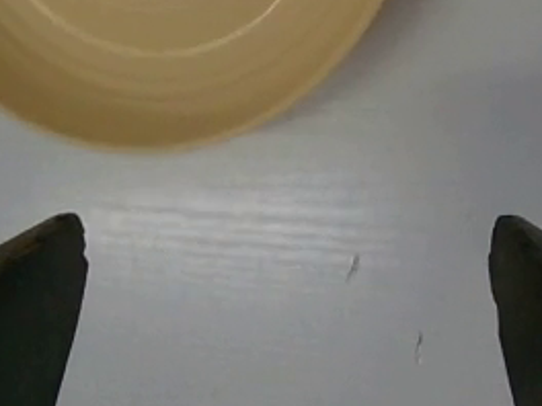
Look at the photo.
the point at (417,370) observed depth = 0.290 m
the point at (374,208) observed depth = 0.275 m
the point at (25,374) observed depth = 0.123 m
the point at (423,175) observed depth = 0.265 m
